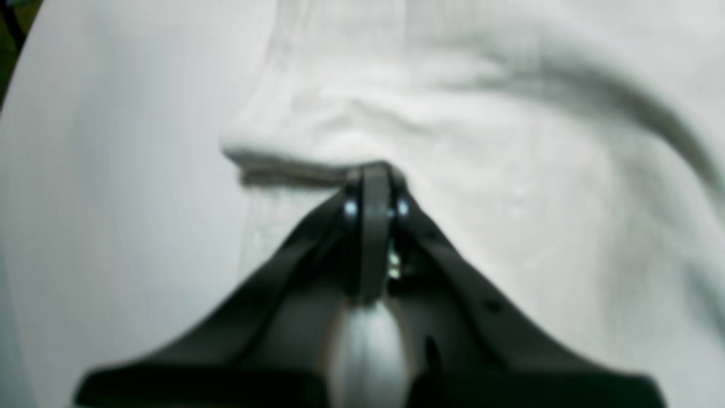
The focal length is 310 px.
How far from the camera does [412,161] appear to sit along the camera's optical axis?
120 millimetres

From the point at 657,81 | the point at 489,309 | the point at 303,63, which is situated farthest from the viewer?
the point at 303,63

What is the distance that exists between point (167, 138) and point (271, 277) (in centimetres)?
11.7

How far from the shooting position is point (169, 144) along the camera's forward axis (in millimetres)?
145

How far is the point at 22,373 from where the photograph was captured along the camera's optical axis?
5.98 inches

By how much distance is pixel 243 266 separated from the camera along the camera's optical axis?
5.01 inches

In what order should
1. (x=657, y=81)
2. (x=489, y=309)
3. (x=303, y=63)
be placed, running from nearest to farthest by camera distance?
(x=489, y=309) → (x=657, y=81) → (x=303, y=63)

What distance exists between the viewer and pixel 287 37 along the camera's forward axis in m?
0.137

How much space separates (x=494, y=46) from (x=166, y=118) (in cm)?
14.9

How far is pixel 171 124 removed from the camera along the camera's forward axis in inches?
5.77

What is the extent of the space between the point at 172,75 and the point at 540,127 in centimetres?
16.8

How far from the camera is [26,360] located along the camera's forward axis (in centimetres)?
15.2

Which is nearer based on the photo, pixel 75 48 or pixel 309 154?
pixel 309 154

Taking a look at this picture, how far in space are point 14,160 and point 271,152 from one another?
17.2cm

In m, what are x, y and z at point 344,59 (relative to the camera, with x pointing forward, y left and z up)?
(0.134, 0.011, 0.064)

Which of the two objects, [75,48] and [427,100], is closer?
[427,100]

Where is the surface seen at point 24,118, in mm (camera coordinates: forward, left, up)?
(175, 201, 52)

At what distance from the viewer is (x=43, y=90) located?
0.173m

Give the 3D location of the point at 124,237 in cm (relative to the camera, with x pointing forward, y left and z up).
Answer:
(14.5, 11.6, -1.4)

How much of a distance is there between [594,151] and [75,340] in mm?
241

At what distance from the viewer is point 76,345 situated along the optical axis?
145 mm

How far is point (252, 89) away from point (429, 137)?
82mm
